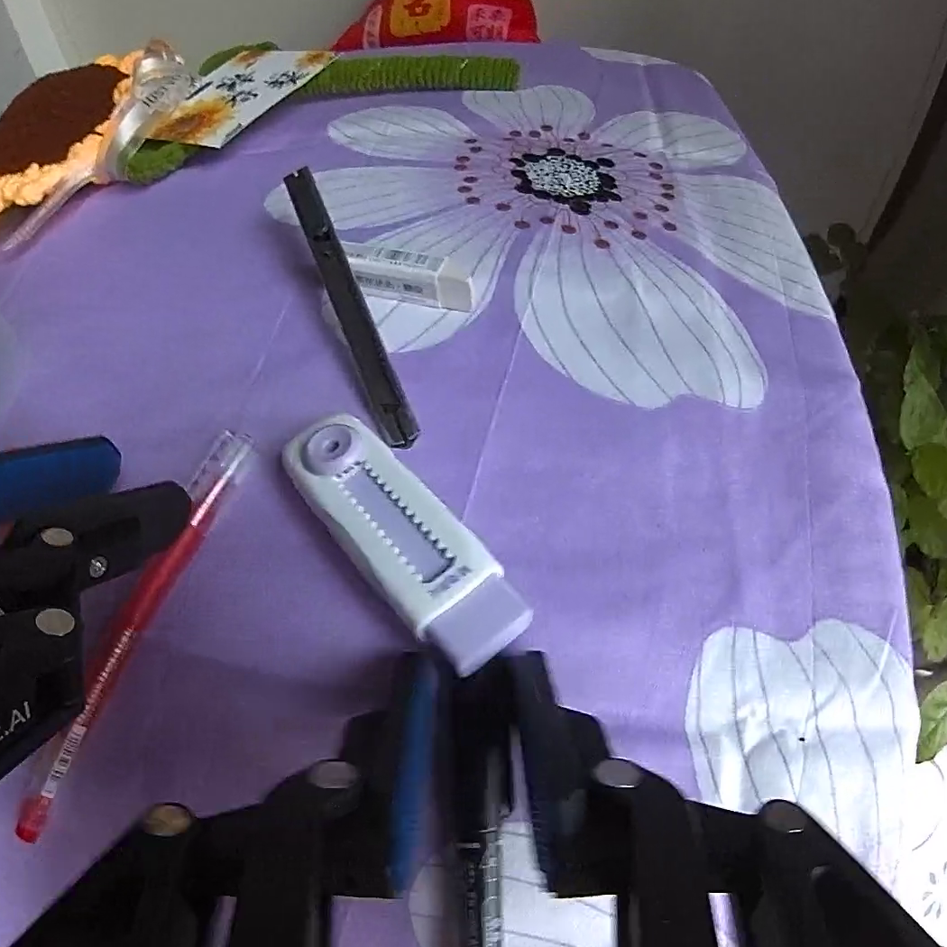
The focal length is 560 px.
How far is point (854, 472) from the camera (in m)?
0.144
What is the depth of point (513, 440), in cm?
15.4
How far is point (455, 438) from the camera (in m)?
0.155
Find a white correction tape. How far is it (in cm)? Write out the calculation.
Pixel: (407, 533)
Edge pixels: (362, 575), (443, 504)
Size in the image = √((443 − 362)² + (575 − 504)²) = 108 px
Physical size ≈ 2.5 cm
Distance = focal length × physical size ÷ size in the image = 560 × 2.5 ÷ 108 = 13.0 cm
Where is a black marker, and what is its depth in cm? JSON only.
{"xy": [487, 928], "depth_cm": 9.7}
